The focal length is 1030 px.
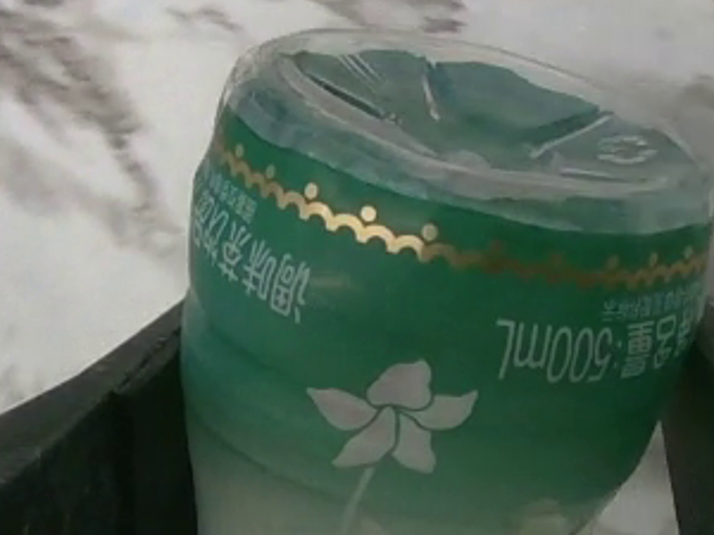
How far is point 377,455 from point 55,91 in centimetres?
18.1

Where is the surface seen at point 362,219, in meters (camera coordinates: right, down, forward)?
(0.001, -0.005, 0.103)

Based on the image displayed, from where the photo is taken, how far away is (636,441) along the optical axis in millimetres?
120

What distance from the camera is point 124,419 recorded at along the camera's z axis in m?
0.108

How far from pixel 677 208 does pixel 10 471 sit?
0.242ft

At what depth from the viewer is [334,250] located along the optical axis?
10.4cm

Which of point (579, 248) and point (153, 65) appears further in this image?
point (153, 65)

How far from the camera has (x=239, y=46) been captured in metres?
0.233

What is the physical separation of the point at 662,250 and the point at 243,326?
46mm

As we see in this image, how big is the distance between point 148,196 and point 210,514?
0.142m

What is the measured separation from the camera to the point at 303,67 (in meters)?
0.126

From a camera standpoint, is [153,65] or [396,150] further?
[153,65]

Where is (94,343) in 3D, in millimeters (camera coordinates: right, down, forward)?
(-66, 19, 275)

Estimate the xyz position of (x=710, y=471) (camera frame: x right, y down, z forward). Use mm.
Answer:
(39, 23, 112)

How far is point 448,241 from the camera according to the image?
0.101 metres

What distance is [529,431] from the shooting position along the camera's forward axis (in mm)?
110

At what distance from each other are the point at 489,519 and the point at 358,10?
13.2cm

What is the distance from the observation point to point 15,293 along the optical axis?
28.4cm

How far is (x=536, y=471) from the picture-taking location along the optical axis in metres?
0.113

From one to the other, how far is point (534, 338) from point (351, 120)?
3.2 cm
